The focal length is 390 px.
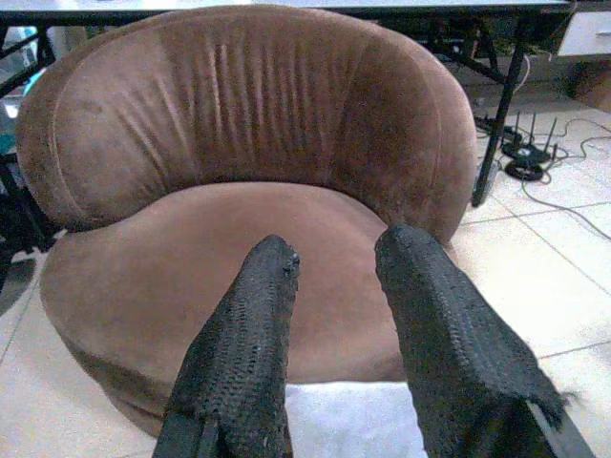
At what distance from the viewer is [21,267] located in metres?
1.259

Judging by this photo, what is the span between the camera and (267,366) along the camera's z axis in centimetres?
6.1

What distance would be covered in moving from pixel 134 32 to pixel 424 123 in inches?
25.47

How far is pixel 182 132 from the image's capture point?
88.1 cm

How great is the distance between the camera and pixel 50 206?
0.745 metres

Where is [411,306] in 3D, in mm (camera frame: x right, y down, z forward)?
(21, 16, 77)

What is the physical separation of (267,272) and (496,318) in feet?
0.145

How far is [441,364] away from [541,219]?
166.0 cm

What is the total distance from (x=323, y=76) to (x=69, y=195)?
0.572 m

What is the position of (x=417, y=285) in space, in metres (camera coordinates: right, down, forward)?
(0.021, 0.011, 0.075)

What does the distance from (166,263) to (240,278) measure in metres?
0.644

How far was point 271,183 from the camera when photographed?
949mm

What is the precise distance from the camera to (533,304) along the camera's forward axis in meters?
1.149

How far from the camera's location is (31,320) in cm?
109.0

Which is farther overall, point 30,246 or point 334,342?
point 30,246

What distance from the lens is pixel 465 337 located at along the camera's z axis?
0.202 ft

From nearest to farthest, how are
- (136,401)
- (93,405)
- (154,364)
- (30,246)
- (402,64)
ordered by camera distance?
(154,364) → (136,401) → (402,64) → (93,405) → (30,246)

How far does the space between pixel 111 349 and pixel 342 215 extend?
1.620 ft

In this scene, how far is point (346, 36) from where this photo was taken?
84.8 cm

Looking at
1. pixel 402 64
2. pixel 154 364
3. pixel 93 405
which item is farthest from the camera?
pixel 93 405

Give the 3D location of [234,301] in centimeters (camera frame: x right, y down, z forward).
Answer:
(-1.3, 1.3, 7.1)

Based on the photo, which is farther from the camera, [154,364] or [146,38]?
[146,38]
